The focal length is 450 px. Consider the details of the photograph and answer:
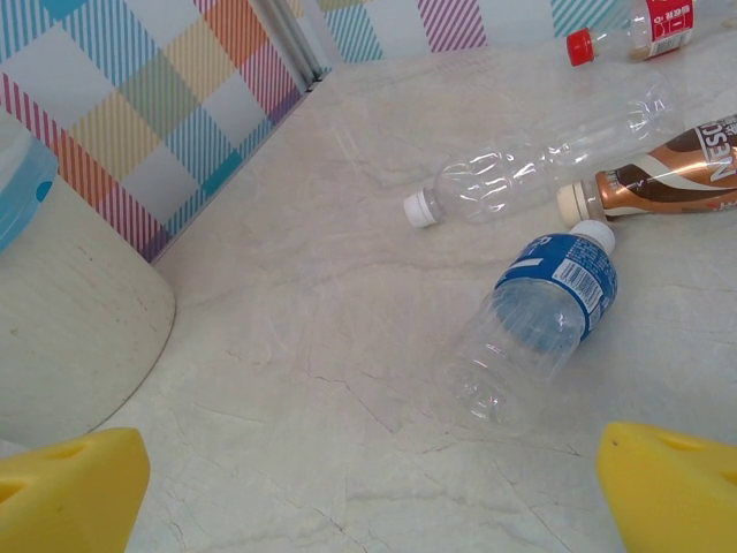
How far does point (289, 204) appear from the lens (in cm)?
53.9

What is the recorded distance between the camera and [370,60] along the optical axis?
2.322 feet

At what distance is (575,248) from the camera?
265 millimetres

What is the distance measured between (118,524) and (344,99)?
2.122 feet

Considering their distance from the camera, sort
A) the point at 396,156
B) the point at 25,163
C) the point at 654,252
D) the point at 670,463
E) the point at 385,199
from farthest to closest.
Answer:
the point at 396,156 > the point at 385,199 > the point at 25,163 > the point at 654,252 > the point at 670,463

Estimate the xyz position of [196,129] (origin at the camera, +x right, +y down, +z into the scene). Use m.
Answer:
(-0.255, -0.227, 0.688)

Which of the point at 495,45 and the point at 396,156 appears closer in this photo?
the point at 396,156

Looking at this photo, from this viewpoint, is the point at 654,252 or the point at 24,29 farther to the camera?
the point at 24,29

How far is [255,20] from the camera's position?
28.55 inches

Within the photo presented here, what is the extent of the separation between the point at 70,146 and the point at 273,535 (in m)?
0.532

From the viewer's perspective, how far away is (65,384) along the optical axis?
1.292 ft

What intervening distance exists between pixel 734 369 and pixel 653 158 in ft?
0.460

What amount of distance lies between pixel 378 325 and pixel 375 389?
0.056m

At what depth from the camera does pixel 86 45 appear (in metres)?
0.560

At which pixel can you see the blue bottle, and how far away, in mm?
(541, 305), 248 mm

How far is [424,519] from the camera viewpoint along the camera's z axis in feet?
0.865

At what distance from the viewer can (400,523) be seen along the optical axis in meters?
0.267

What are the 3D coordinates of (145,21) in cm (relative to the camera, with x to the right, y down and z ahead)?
(-29.3, -34.6, 60.4)
